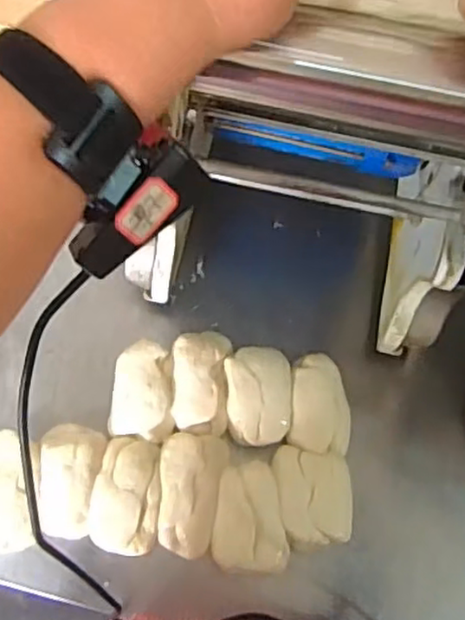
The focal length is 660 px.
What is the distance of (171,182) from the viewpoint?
299 mm

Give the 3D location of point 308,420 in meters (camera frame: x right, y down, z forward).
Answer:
(0.065, 0.096, 0.577)

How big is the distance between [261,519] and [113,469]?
0.421 feet

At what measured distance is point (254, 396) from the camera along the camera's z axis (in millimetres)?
574

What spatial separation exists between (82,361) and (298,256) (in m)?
0.244

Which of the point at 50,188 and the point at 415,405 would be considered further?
the point at 415,405

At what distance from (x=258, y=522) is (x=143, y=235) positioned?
0.322m

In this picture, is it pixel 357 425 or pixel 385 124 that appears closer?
pixel 385 124

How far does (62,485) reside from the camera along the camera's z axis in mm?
534

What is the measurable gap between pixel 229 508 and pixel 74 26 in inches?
16.00

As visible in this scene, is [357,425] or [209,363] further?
[357,425]

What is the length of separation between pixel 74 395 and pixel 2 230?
401 millimetres

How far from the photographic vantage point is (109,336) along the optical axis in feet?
2.029

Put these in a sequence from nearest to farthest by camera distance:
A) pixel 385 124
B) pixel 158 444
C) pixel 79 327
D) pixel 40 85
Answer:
pixel 40 85 → pixel 385 124 → pixel 158 444 → pixel 79 327

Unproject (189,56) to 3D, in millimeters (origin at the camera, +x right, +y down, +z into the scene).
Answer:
(-18, -101, 263)

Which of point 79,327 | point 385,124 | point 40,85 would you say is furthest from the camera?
point 79,327

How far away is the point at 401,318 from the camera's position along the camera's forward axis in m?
0.586

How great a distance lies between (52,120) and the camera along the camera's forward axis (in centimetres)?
23.7

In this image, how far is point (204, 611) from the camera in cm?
54.6

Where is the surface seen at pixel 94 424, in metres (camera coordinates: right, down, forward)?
(-0.127, 0.105, 0.597)

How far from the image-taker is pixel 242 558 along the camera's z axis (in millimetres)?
531

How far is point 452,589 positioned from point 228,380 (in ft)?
0.850

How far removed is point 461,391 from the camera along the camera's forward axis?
64.1 centimetres
